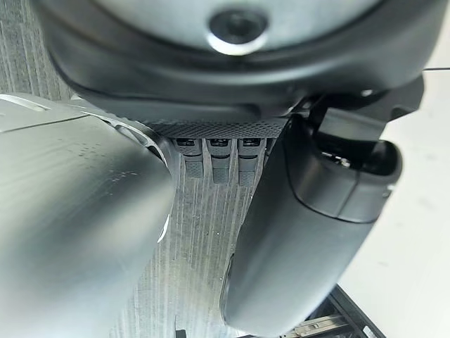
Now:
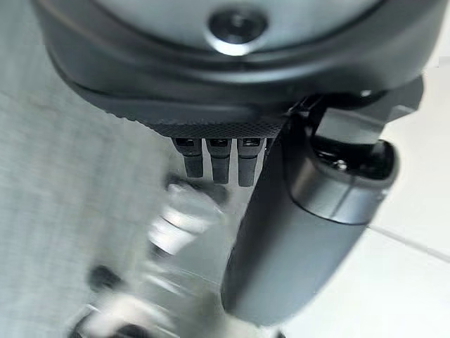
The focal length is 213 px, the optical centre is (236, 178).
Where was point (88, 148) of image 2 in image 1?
[14, 61]
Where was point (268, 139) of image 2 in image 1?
on the gripper
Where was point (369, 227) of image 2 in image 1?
hidden
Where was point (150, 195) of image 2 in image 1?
hidden
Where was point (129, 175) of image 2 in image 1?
hidden
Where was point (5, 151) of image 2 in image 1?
out of view
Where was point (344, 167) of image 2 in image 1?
on the gripper
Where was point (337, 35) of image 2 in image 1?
on the gripper
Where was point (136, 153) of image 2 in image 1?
hidden
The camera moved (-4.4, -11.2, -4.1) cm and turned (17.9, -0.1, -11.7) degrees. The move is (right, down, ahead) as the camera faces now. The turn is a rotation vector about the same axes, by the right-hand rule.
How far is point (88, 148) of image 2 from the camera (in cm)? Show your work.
In image 1: (14, 61)
Lens distortion: too large to triangulate
Depth ≈ 54.5 cm
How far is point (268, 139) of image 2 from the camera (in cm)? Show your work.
In image 1: it moves with the camera, so can't triangulate
Depth ≈ 13.1 cm
